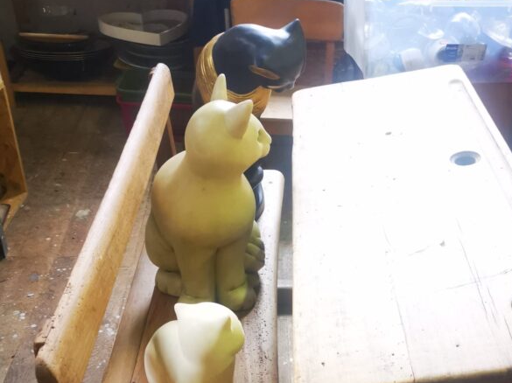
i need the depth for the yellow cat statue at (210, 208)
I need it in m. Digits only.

1.81

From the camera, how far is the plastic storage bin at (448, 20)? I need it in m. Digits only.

2.82

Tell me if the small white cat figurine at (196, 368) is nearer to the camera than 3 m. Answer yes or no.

yes

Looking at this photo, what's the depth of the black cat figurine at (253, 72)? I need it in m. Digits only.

1.95

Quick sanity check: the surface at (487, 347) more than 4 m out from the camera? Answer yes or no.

no

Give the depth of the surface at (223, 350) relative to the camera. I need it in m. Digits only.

1.67

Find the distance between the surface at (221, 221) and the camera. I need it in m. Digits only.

1.82

